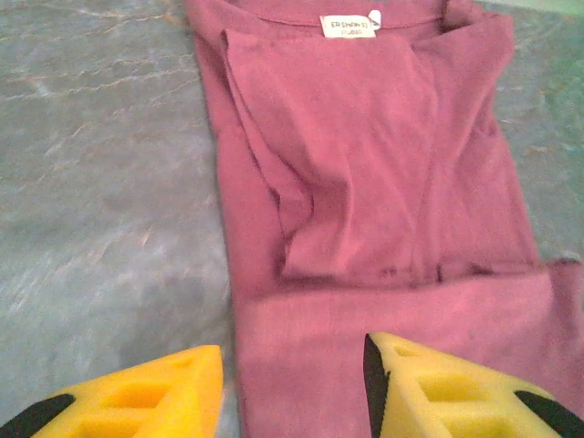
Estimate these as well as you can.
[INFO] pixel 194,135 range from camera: 20.6 centimeters.
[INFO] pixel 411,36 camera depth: 26.3 centimeters.
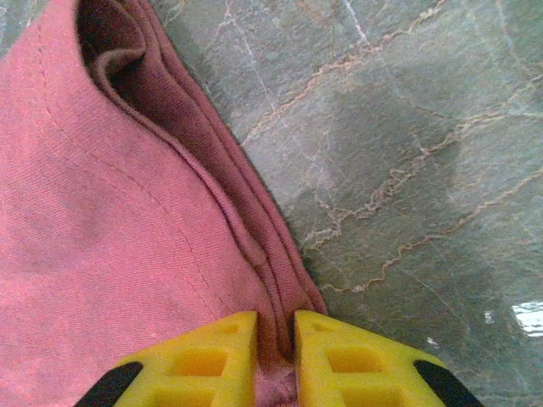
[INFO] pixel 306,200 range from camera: 8.5 centimeters.
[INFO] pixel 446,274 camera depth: 7.8 centimeters.
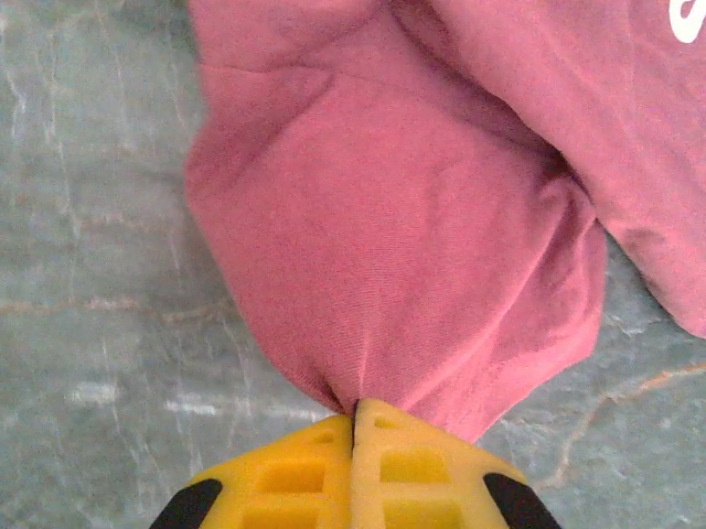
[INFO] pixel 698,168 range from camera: 19.1 centimeters.
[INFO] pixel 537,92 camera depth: 15.8 centimeters.
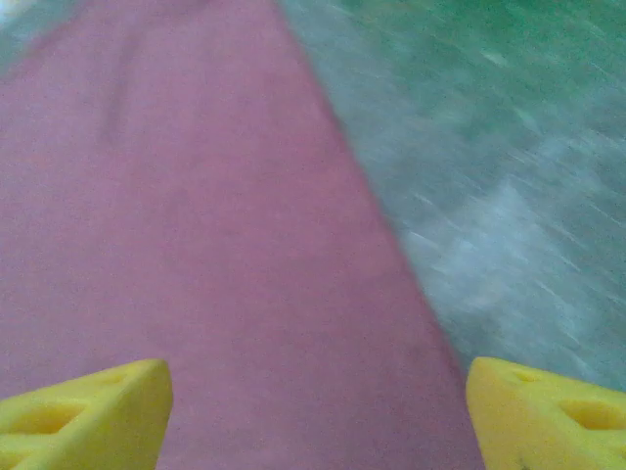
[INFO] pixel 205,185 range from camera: 24.4 centimeters.
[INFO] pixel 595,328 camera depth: 15.6 centimeters.
